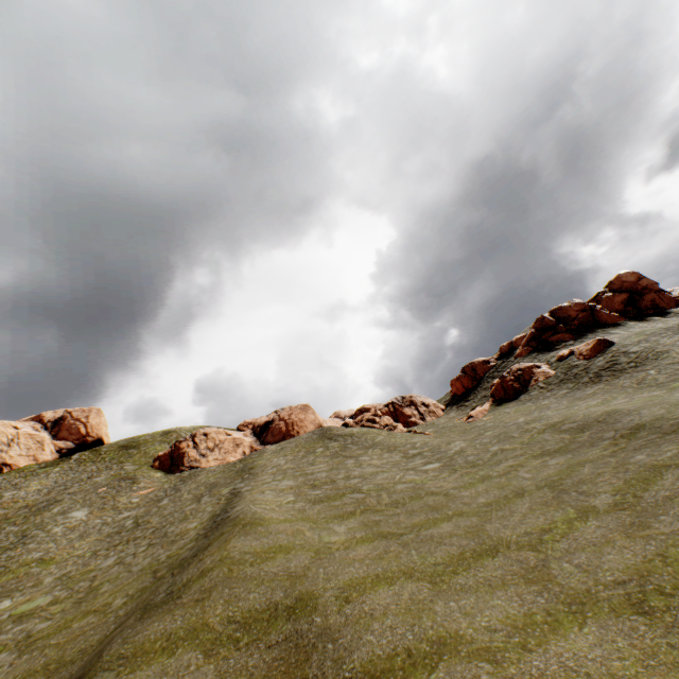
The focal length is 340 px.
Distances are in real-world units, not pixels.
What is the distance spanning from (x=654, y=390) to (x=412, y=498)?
1563 cm

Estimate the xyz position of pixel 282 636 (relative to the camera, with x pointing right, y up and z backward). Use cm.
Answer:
(-145, -759, -870)

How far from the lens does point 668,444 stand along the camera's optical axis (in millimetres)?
12203

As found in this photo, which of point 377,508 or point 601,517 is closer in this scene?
point 601,517

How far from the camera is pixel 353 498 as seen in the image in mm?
18250

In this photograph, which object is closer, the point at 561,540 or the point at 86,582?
the point at 561,540

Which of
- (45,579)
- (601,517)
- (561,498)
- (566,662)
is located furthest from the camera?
(45,579)

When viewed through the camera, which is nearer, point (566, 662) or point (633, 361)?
point (566, 662)

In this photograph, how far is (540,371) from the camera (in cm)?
3416

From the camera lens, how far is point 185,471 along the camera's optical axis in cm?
4394

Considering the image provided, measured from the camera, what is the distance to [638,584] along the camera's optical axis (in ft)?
23.2

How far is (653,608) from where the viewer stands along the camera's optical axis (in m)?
6.41

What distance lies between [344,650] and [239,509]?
1269 cm

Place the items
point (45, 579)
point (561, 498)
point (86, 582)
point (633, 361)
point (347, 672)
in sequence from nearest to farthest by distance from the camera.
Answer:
point (347, 672) → point (561, 498) → point (86, 582) → point (45, 579) → point (633, 361)

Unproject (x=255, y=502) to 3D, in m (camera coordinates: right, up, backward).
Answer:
(-4.66, -8.99, -18.75)

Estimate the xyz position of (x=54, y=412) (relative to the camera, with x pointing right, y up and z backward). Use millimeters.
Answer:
(-56060, -14302, -66812)

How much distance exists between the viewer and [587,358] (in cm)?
3025

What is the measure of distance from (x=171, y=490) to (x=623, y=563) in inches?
1477

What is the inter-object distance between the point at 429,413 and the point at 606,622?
4110 cm

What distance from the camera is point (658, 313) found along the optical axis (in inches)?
1565

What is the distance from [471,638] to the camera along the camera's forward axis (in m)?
6.84

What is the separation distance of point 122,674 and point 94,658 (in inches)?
85.0

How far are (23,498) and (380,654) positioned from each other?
181 feet
